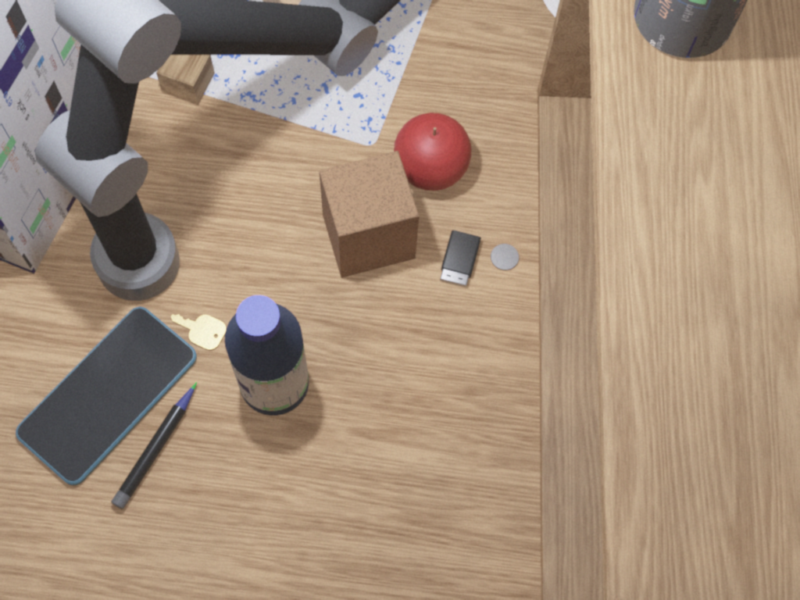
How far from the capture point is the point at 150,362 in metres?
0.997

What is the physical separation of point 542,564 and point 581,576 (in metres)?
0.031

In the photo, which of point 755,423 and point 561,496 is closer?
point 755,423

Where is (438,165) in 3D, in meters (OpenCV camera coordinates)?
(0.032, -0.112, 1.017)

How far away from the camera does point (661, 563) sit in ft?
2.234

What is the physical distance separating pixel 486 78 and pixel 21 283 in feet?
1.458

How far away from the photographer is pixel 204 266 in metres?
1.037

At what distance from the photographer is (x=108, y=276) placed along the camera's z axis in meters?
0.994

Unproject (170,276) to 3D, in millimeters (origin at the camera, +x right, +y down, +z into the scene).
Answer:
(-190, -19, 1017)

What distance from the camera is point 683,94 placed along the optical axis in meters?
0.787

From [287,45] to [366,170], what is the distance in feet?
0.375

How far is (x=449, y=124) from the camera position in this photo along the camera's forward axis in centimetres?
102.5

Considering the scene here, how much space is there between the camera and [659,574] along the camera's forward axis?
67.9 cm

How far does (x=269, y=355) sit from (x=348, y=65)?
304 mm

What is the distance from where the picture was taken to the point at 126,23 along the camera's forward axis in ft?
2.423

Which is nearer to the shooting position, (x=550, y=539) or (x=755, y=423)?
(x=755, y=423)

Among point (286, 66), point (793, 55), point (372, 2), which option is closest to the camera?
point (793, 55)
